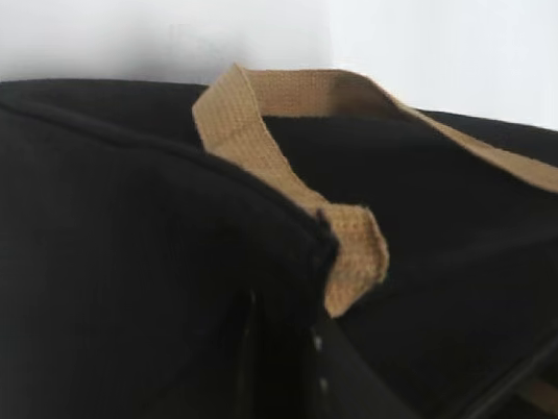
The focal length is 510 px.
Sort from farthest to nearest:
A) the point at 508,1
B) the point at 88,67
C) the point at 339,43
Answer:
the point at 508,1, the point at 339,43, the point at 88,67

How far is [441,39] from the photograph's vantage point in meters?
0.486

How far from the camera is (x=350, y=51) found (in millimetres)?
411

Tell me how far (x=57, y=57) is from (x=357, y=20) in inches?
9.49

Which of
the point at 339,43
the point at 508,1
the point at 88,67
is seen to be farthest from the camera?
the point at 508,1

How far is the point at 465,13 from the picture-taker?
50.6 centimetres

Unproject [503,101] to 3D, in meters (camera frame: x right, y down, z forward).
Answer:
(0.244, -0.118, 0.565)

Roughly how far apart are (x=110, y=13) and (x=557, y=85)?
564mm

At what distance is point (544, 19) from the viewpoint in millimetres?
608

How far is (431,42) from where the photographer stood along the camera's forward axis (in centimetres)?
47.6

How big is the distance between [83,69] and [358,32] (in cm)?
22.8

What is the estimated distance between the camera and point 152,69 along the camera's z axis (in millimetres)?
307

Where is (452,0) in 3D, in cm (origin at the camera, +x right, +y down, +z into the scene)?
(16.5, -20.0, 49.0)

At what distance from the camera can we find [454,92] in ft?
1.659

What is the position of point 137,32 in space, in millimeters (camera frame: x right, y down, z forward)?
(-84, -105, 299)

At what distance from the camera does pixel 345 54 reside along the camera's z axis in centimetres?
40.8

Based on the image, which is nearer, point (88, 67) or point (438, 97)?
point (88, 67)

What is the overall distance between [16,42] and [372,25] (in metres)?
0.278

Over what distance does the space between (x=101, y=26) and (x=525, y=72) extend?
48.8 cm

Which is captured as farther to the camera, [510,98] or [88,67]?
[510,98]

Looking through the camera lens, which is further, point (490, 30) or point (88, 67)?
point (490, 30)

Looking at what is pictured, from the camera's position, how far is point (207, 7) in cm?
32.6

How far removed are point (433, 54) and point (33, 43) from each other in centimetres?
35.2
